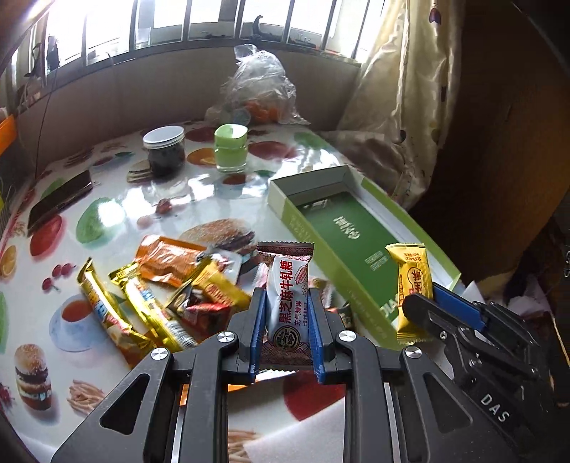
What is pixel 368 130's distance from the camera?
0.65 metres

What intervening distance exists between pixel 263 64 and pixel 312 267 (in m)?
0.42

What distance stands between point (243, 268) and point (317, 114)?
0.65m

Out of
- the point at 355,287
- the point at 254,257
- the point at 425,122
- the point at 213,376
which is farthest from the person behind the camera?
the point at 425,122

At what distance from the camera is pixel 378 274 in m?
0.24

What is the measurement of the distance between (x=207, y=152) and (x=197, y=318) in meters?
0.31

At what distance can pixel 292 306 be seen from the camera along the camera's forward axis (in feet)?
0.34

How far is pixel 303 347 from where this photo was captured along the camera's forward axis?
9.8 centimetres

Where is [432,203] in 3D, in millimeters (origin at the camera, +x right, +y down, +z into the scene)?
(633, -153, 764)

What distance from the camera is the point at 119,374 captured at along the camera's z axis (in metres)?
0.13

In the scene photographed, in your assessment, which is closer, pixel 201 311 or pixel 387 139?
pixel 201 311

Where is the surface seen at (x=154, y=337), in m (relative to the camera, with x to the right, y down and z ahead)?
(-0.106, 0.082, 0.146)

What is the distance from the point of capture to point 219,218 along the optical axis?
10.27 inches

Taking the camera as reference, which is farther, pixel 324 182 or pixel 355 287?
pixel 324 182

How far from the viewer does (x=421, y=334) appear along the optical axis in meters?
0.12

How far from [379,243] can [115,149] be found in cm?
54.6

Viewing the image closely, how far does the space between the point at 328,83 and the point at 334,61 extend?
0.284 feet

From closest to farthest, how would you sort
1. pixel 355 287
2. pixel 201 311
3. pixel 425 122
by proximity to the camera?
pixel 201 311
pixel 355 287
pixel 425 122

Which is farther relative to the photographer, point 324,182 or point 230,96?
point 230,96

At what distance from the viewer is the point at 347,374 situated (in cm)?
6.4

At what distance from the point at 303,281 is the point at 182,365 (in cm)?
7.2

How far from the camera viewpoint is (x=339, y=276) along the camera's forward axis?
0.21 meters

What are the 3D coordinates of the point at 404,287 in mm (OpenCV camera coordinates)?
(85, 34, 134)
